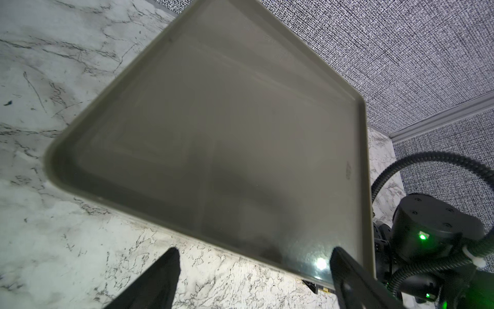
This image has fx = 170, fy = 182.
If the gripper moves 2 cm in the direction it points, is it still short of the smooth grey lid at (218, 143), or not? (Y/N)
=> Y
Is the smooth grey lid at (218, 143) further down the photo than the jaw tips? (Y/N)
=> N
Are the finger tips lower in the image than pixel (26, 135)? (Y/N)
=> Y
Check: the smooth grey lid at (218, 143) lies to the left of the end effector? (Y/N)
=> Y
